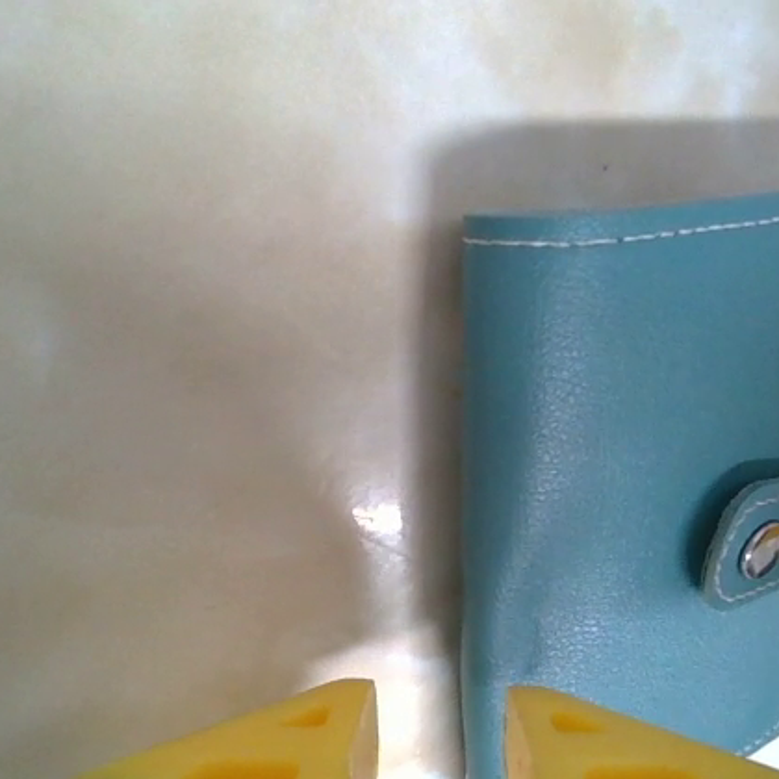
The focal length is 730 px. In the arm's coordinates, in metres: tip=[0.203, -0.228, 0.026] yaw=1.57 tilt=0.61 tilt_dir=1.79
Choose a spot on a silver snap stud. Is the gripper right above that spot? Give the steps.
Silver snap stud: at (765, 548)
Spot straight below the gripper: (382, 658)
Offset right in the image ≈ 0.055 m
Offset up in the image ≈ 0.012 m
Image right, in the arm's axes = (cos(yaw), sin(yaw)) = (cos(1.57), sin(1.57)) = (0.001, 1.000)
Image up, in the arm's axes = (-sin(yaw), cos(yaw)) = (-1.000, 0.001)
Move = offset right × image right + offset up × image up = 0.055 × (0.001, 1.000) + 0.012 × (-1.000, 0.001) = (-0.012, 0.055) m
Goal = tip + move = (0.203, -0.228) + (-0.012, 0.055) = (0.191, -0.173) m
Distance to move = √((-0.012)² + 0.055²) = 0.056 m
Lined up (within 0.02 m)? 0.056 ≥ 0.02, so no
